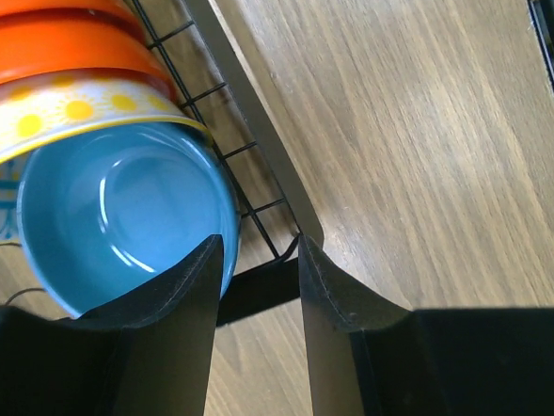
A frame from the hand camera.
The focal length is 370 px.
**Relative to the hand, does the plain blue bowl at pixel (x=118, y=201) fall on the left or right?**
left

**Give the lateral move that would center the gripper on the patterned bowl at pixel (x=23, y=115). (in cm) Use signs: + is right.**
-8.0

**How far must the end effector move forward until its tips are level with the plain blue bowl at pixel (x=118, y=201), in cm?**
6.0

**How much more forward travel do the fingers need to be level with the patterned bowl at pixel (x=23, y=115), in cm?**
2.0

